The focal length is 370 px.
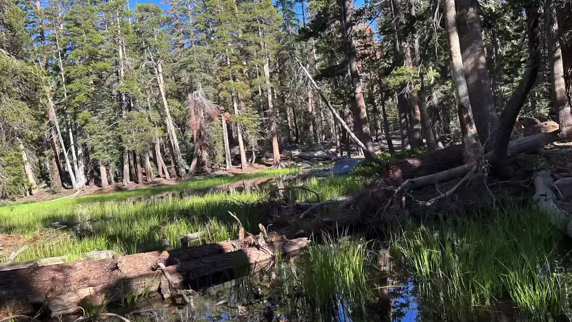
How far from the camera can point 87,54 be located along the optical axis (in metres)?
30.3

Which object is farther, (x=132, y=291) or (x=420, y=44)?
(x=420, y=44)

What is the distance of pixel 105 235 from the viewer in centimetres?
792

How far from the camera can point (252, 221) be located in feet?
27.5

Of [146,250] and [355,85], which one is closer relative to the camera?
[146,250]

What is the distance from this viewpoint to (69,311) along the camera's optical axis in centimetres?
461

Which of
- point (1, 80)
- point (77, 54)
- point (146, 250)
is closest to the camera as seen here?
point (146, 250)

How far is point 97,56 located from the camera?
3099 cm

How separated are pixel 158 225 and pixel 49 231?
2.84 metres

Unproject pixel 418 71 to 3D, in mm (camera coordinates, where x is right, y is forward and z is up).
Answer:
(3992, 11053, 2683)

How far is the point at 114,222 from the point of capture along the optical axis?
983 cm

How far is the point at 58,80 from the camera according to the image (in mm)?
33348

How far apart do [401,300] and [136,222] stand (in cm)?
707

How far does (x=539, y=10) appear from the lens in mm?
5443

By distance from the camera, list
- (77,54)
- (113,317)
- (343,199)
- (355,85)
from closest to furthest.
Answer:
(113,317) → (343,199) → (355,85) → (77,54)

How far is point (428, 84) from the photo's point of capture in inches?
638

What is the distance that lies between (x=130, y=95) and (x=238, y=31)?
34.6ft

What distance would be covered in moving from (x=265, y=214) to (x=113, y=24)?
99.8 feet

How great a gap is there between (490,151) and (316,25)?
1145cm

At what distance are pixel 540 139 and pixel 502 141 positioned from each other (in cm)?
272

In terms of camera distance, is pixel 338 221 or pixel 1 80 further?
pixel 1 80

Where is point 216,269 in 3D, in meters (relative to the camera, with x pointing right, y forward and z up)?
(-1.04, 5.48, -1.61)

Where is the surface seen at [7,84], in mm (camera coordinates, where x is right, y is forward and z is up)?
(-8636, 11541, 2381)
